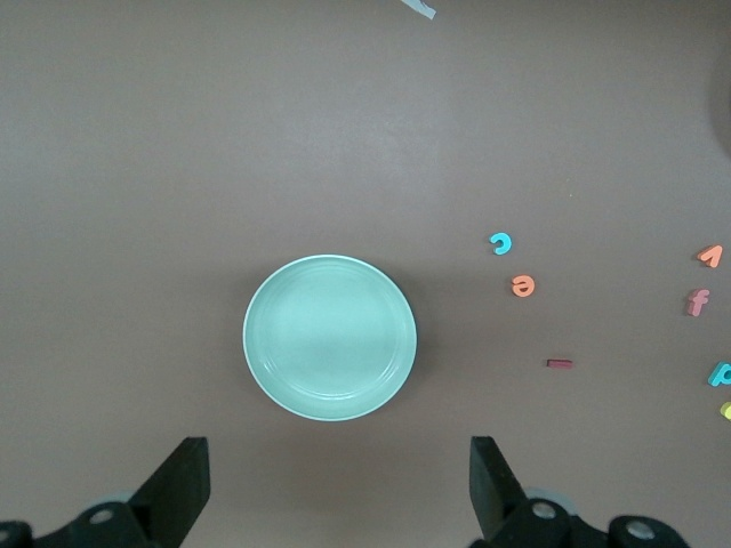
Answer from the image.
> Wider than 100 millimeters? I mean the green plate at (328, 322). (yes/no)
Yes
